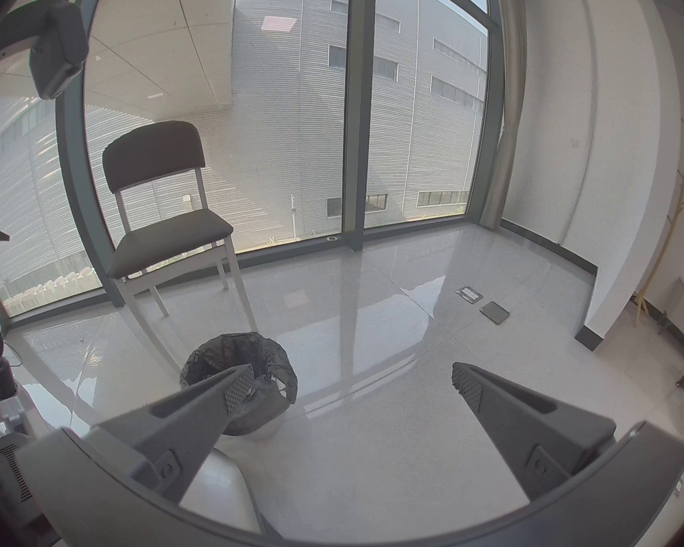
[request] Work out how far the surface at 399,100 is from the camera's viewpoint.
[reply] It's roughly 108.5 centimeters from the lens.
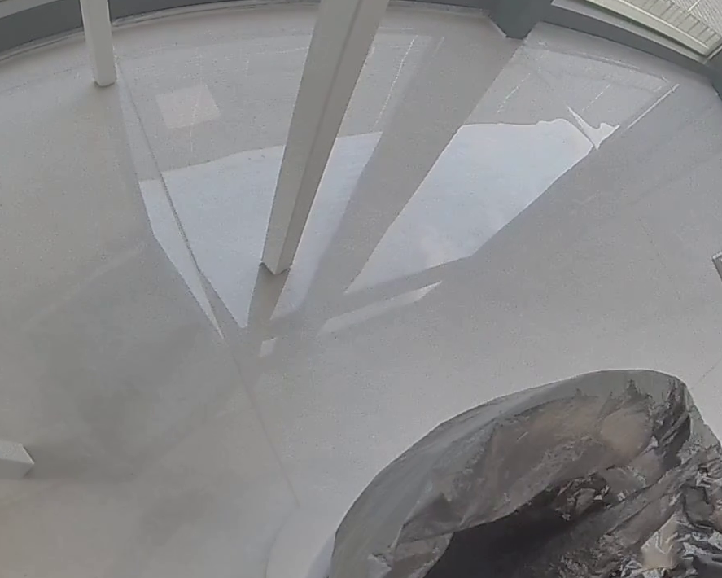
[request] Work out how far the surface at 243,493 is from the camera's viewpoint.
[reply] It's roughly 34.9 centimeters from the lens.
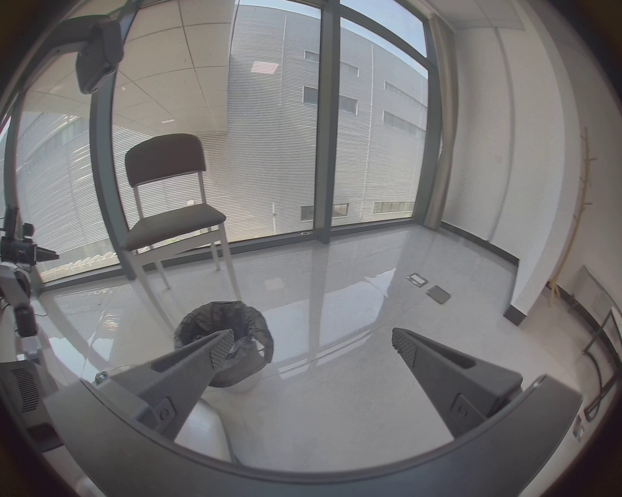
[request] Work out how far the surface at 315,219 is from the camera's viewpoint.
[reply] It's roughly 137.6 centimeters from the lens.
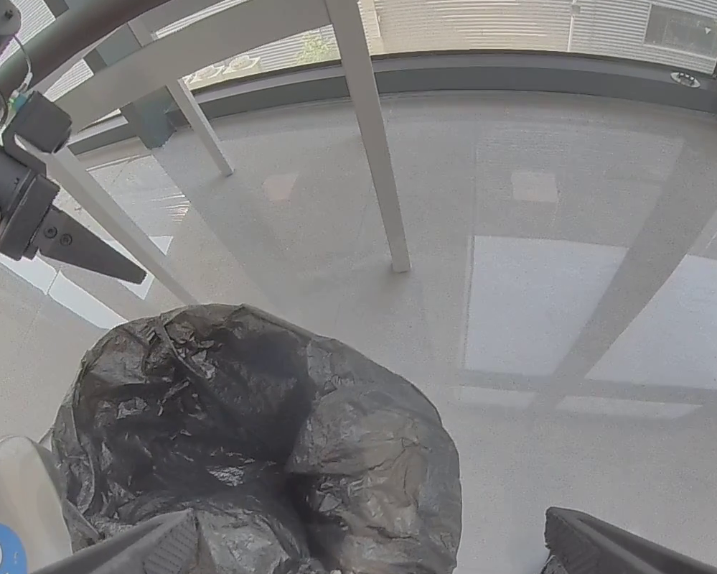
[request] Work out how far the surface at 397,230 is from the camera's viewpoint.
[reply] It's roughly 47.6 centimeters from the lens.
